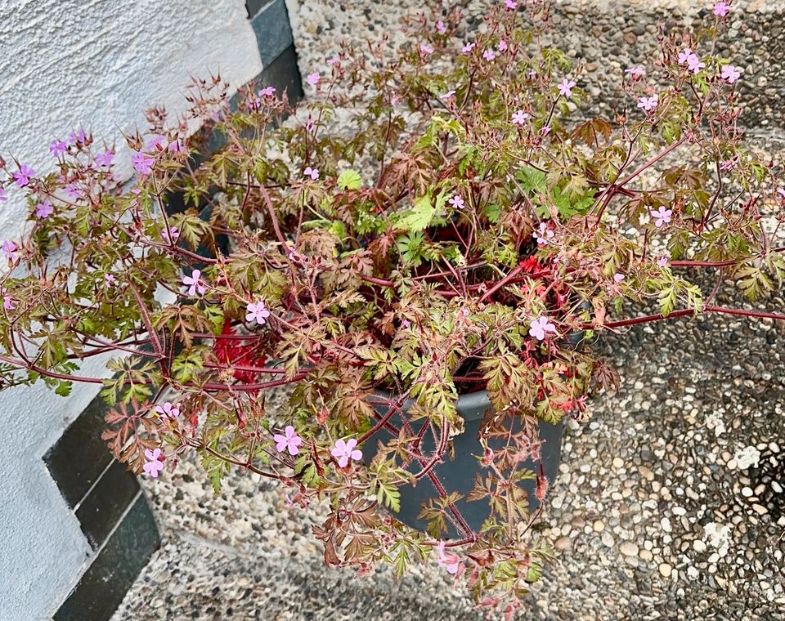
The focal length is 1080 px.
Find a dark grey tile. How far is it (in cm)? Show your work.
Location: (80, 453)
Opposite edges: (65, 499), (99, 396)
Size in the image = sqrt((99 - 65)^2 + (499 - 396)^2) = 108 px
Physical size ≈ 11.3 cm
Depth = focal length * physical size / size in the image = 1080 * 11.3 / 108 = 113.0 cm
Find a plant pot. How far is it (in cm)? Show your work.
Location: (467, 464)
Opposite edges: (367, 459), (560, 441)
Size in the image = sqrt((560 - 367)^2 + (459 - 441)^2) = 194 px
Physical size ≈ 18.8 cm
Depth = focal length * physical size / size in the image = 1080 * 18.8 / 194 = 104.7 cm
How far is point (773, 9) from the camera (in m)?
1.297
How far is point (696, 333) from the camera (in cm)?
120.6
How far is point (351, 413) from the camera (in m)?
0.893
